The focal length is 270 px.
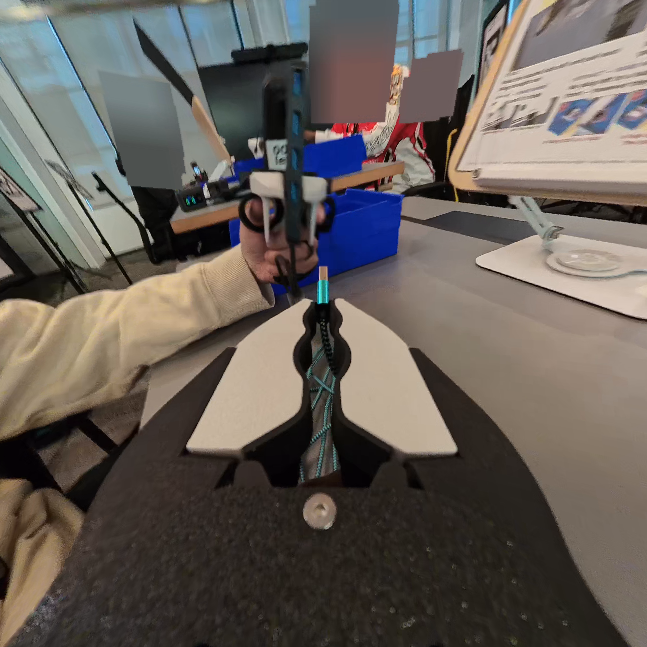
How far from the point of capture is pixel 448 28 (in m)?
4.621

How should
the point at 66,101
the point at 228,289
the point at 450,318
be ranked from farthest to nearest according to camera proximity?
1. the point at 66,101
2. the point at 228,289
3. the point at 450,318

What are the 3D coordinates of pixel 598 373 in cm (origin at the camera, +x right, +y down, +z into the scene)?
(22.9, 4.2, 22.6)

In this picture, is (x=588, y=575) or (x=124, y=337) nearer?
(x=588, y=575)

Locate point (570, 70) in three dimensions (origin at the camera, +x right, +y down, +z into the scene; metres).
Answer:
(0.251, -0.257, 0.276)

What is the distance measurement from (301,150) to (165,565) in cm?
20.9

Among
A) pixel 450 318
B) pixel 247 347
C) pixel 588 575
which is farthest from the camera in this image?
pixel 450 318

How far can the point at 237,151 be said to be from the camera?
3.454 m

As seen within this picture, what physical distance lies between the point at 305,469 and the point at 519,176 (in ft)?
1.176

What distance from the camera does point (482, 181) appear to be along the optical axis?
13.13 inches

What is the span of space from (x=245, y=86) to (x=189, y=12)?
5.641 feet

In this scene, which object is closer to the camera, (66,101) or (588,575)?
(588,575)

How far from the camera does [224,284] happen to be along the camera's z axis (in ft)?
1.184

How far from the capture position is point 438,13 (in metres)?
4.488

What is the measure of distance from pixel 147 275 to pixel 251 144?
2.177 metres

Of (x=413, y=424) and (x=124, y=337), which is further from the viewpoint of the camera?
(x=124, y=337)

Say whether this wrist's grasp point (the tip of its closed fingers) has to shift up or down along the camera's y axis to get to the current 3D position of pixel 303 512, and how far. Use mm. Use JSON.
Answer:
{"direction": "down", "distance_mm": 44}

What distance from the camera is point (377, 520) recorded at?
4.8 centimetres

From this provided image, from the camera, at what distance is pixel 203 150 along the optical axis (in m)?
4.146

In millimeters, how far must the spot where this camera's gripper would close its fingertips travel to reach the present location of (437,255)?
406

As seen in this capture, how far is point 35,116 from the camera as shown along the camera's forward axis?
3.549 m

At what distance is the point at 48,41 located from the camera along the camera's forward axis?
10.978 ft

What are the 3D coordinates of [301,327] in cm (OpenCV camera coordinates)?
(-0.8, 0.1, 10.5)

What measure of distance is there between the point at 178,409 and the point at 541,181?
367 millimetres

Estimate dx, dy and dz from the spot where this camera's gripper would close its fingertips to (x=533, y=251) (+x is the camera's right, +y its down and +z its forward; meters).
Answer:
(0.324, -0.102, 0.274)

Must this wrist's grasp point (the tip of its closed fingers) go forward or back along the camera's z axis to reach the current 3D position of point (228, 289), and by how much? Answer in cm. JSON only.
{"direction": "forward", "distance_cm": 21.9}

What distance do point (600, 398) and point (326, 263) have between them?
0.368m
